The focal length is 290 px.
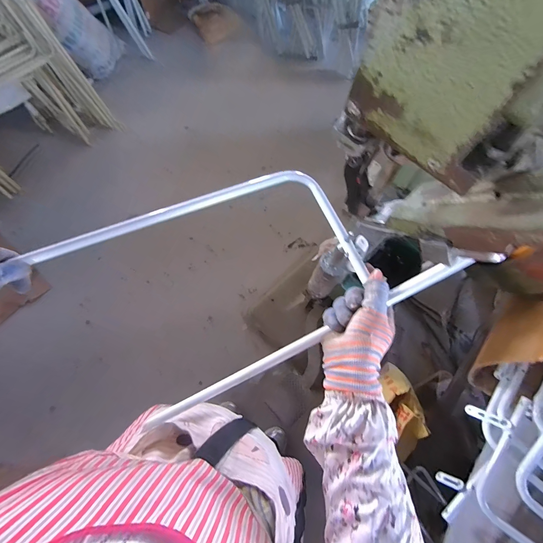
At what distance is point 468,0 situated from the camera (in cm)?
11.8

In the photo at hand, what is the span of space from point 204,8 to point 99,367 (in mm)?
2590

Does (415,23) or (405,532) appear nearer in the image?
(415,23)

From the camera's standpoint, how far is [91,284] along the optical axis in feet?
4.556

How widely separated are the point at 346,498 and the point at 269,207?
1381 millimetres

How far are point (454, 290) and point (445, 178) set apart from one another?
146.6cm

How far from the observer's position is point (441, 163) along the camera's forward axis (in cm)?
16.9

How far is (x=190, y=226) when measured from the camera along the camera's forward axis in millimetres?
1481

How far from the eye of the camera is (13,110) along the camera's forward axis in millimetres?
1643

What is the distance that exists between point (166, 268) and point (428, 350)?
1325mm

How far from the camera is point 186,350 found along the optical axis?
1.448 meters

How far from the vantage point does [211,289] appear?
149.6 cm

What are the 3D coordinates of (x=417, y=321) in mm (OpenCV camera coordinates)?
(718, 246, 1401)

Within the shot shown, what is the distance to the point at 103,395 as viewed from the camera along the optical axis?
132.1 cm

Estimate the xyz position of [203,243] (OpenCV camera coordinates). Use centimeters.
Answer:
(-35.1, -14.2, 147.0)

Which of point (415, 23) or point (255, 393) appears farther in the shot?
point (255, 393)

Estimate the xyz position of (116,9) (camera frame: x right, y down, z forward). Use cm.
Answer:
(-105.8, -178.3, 194.9)

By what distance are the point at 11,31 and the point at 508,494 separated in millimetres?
2575

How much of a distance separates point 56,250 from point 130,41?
8.233ft

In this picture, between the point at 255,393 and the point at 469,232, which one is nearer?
the point at 469,232

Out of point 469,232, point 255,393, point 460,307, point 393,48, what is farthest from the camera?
point 460,307

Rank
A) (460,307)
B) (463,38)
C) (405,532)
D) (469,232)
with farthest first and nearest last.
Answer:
(460,307) → (405,532) → (469,232) → (463,38)

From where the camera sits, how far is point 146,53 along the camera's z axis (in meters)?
2.189
